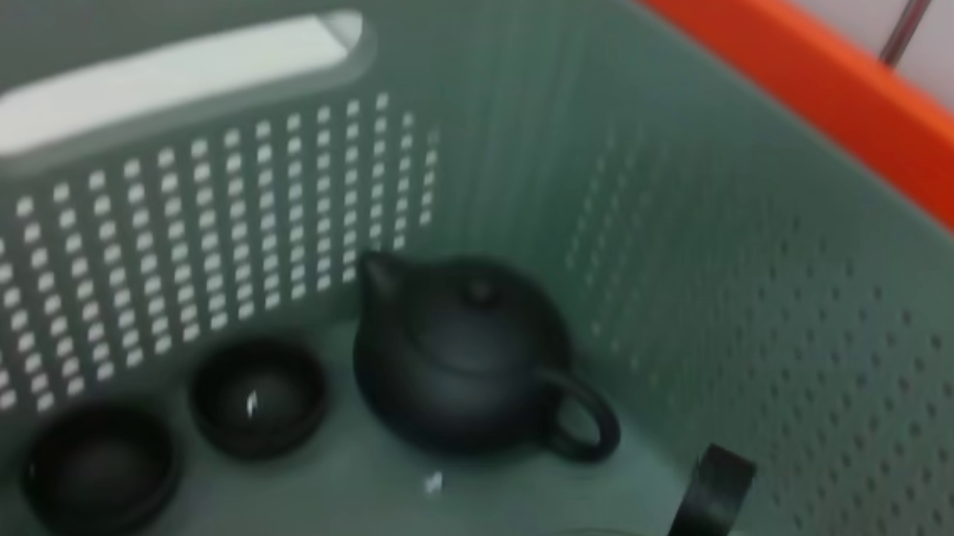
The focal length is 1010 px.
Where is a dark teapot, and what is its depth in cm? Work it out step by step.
Position in the image: (461, 343)
Opposite edges: (354, 348), (570, 362)
Apparent size = √((570 - 354)² + (362 - 348)²) = 216 px
Physical size ≈ 7.9 cm
Distance from the camera = focal length × physical size / apparent size = 1010 × 7.9 / 216 = 36.9 cm
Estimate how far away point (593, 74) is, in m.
0.332
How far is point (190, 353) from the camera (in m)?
0.360
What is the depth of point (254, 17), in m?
0.280
